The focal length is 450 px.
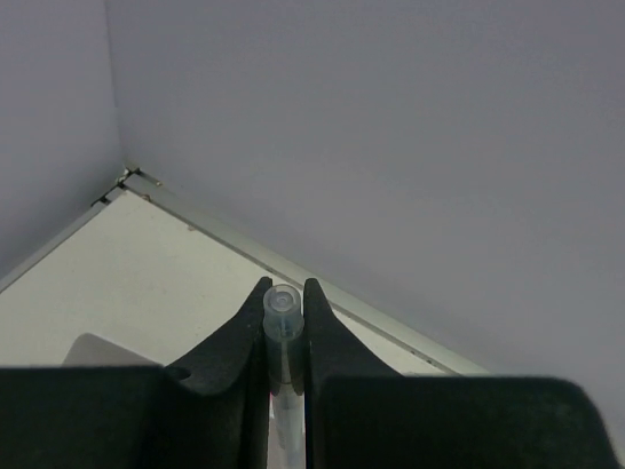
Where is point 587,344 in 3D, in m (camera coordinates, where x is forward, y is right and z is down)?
(0.394, 0.246, 0.099)

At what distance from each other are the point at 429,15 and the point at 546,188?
0.477 ft

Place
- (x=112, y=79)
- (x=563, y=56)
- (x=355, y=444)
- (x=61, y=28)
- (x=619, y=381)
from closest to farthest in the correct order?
(x=355, y=444) → (x=563, y=56) → (x=61, y=28) → (x=619, y=381) → (x=112, y=79)

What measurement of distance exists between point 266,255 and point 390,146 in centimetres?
21.3

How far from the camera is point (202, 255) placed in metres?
0.482

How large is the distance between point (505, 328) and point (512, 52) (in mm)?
262

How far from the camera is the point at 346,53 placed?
1.054 feet

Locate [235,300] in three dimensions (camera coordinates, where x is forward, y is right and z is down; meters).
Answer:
(0.456, -0.079, 0.067)

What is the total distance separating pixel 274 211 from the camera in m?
0.470

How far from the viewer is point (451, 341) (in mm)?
473

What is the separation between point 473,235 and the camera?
0.373 metres

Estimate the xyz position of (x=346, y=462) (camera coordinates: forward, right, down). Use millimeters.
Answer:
(34, 3, 17)

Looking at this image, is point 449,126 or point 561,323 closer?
point 449,126

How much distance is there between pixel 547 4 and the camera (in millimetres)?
248

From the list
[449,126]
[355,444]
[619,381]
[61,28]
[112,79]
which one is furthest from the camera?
[112,79]

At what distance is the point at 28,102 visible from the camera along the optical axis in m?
0.385

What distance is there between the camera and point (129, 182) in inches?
21.21

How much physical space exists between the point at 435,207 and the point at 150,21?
29.2cm

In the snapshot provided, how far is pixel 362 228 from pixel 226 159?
0.507ft

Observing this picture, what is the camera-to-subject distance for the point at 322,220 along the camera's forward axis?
44.5 centimetres

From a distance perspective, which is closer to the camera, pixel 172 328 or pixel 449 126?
pixel 449 126

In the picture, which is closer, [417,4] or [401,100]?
[417,4]

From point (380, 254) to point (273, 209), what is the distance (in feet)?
0.398
